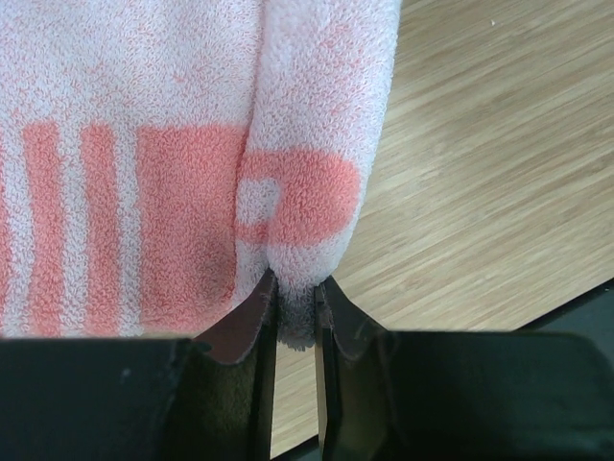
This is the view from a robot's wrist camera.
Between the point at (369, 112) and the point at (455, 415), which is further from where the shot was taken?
the point at (369, 112)

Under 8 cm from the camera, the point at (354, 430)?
yep

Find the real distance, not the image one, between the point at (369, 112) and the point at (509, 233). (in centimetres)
roughly 10.6 cm

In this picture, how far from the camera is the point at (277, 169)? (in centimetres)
roughly 13.4 cm

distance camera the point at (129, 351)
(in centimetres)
roughly 3.3 cm

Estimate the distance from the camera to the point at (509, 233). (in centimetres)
roughly 18.5 cm

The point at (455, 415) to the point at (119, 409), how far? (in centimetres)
roughly 2.7 cm

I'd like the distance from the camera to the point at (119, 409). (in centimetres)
roughly 3.0 cm

